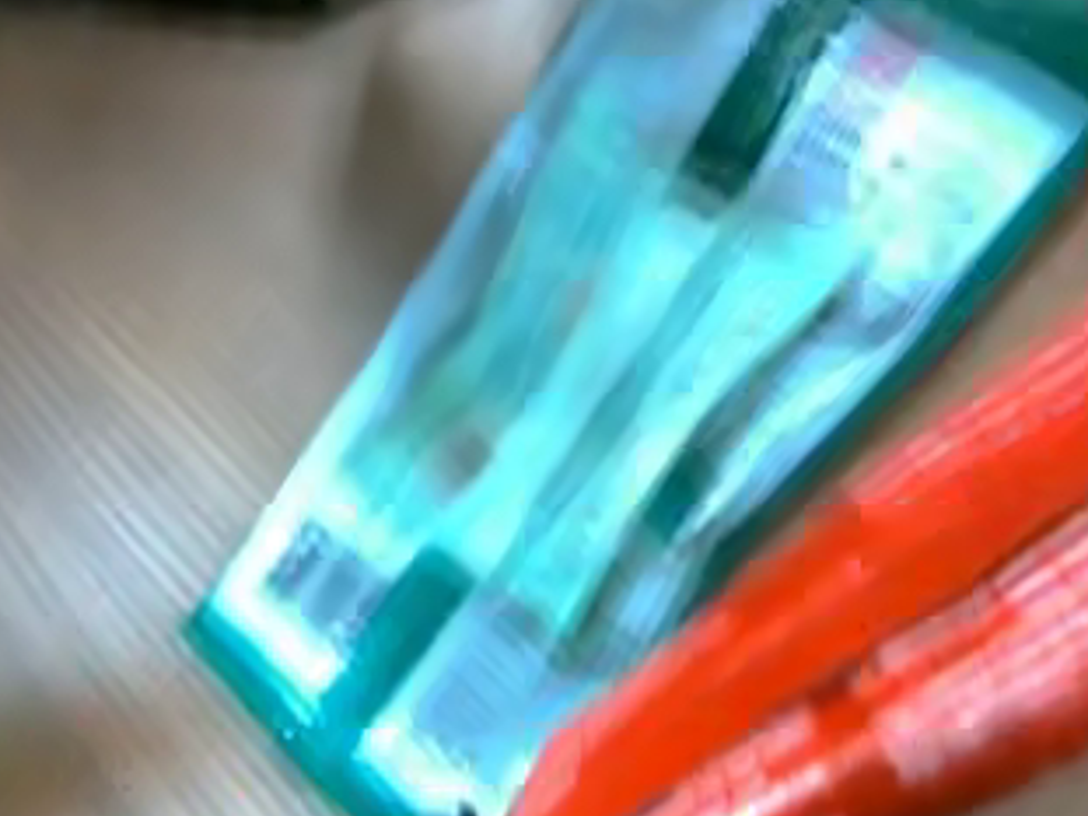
Can you tell how far the green package is from the camera in meters?
Answer:
roughly 0.277m
I'm about to grab the barcode at (327, 583). How wide is it in meters?
Answer:
roughly 0.033m
